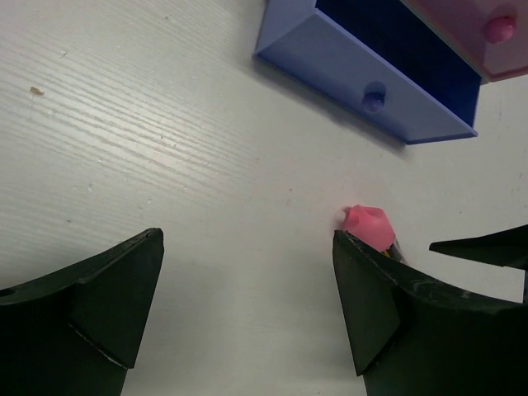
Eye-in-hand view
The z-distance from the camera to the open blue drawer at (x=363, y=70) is 25.4 centimeters.
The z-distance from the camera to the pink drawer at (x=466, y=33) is 26.8 centimeters.
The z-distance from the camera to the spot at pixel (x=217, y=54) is 25.0 centimeters.
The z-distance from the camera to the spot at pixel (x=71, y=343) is 7.8 centimeters.
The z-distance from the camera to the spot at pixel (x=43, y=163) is 19.2 centimeters.
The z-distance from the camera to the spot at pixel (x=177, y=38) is 23.3 centimeters.
